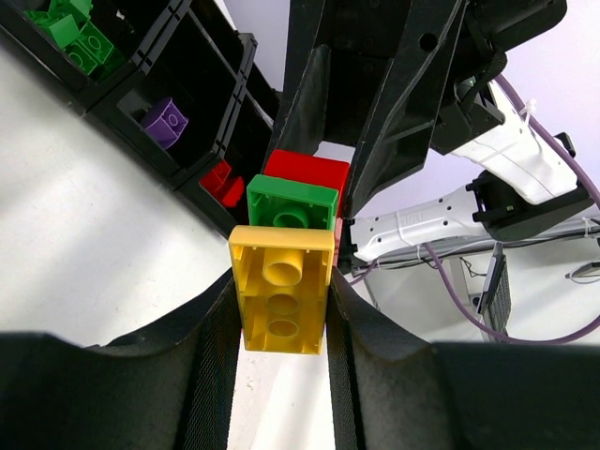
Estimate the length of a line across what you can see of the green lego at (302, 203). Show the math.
Actual size ~ 3.2 cm
Edges: (247, 199), (336, 206)
Size in the image = sqrt((336 - 247)**2 + (206 - 199)**2) = 89 px
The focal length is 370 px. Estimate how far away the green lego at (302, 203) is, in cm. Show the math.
Distance from the camera = focal length * actual size / size in the image = 370 * 3.2 / 89 = 13.3 cm
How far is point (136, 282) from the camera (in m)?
0.384
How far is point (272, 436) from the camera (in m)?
0.548
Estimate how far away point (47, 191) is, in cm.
32.2
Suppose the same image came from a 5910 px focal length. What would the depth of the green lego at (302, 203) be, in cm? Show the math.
Distance from the camera = focal length * actual size / size in the image = 5910 * 3.2 / 89 = 212.5 cm
